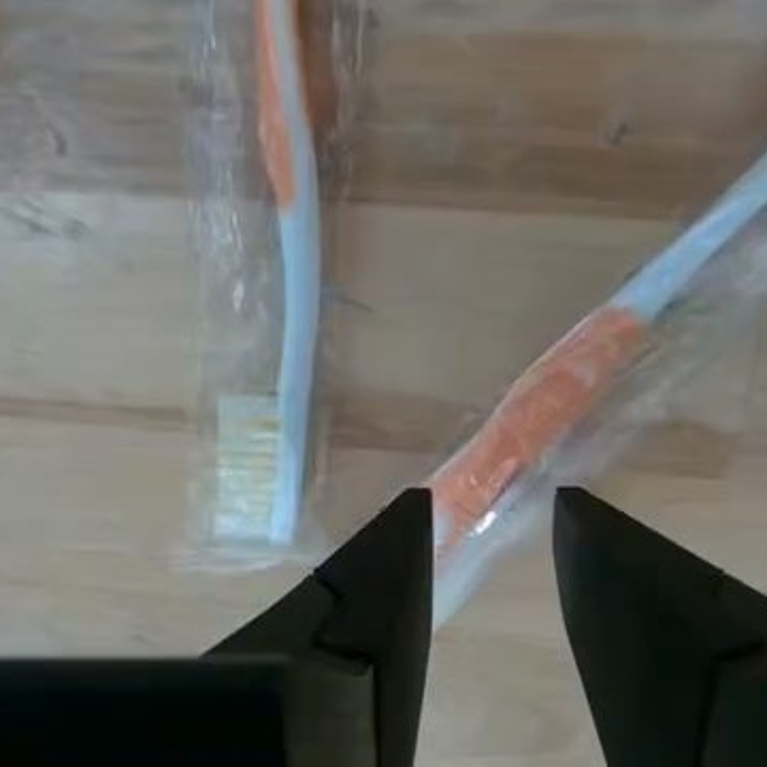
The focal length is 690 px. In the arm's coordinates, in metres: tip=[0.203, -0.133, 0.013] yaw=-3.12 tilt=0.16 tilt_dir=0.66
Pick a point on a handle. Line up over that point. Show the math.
Handle: at (537, 416)
Where the gripper would land: (494, 442)
Gap right in the image ≈ 0.007 m
Gap up in the image ≈ 0.005 m
Image right, in the arm's axes = (cos(yaw), sin(yaw)) = (cos(-3.12), sin(-3.12)) = (-1.000, -0.022)
Image up, in the arm's axes = (-sin(yaw), cos(yaw)) = (0.022, -1.000)
Move = gap right × image right + gap up × image up = 0.007 × (-1.000, -0.022) + 0.005 × (0.022, -1.000) = (-0.007, -0.005) m
Goal = tip + move = (0.203, -0.133) + (-0.007, -0.005) = (0.196, -0.138) m
Length of the move = √((-0.007)² + (-0.005)²) = 0.009 m
Lined up already (within 0.02 m)? 0.009 < 0.02, so yes
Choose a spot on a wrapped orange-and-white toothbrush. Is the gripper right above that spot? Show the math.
Wrapped orange-and-white toothbrush: at (676, 278)
Where the gripper would land: (494, 442)
Gap right in the image ≈ 0.028 m
Gap up in the image ≈ 0.032 m
Image right, in the arm's axes = (cos(yaw), sin(yaw)) = (cos(-3.12), sin(-3.12)) = (-1.000, -0.022)
Image up, in the arm's axes = (-sin(yaw), cos(yaw)) = (0.022, -1.000)
Move = gap right × image right + gap up × image up = 0.028 × (-1.000, -0.022) + 0.032 × (0.022, -1.000) = (-0.027, -0.033) m
Goal = tip + move = (0.203, -0.133) + (-0.027, -0.033) = (0.176, -0.166) m
Length of the move = √((-0.027)² + (-0.033)²) = 0.043 m
Lined up (within 0.02 m)? 0.043 ≥ 0.02, so no
